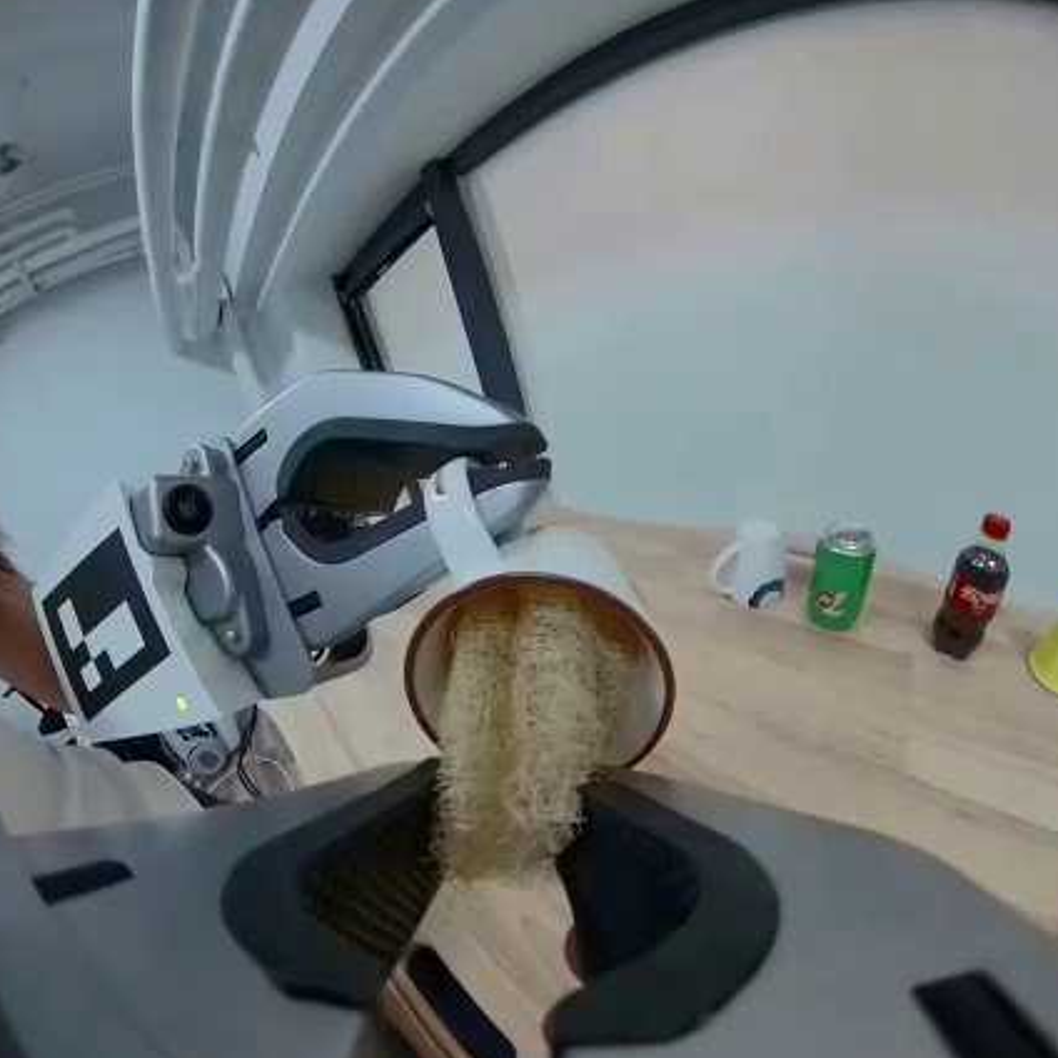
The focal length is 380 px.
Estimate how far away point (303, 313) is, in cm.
144.1
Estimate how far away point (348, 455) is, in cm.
13.3
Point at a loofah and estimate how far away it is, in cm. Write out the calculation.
Pixel: (537, 672)
Edge pixels: (439, 727), (611, 742)
Apparent size = √((611 − 439)² + (742 − 727)²) = 173 px
Physical size ≈ 4.8 cm
Distance = focal length × physical size ÷ apparent size = 380 × 4.8 ÷ 173 = 10.5 cm
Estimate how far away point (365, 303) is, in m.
1.469
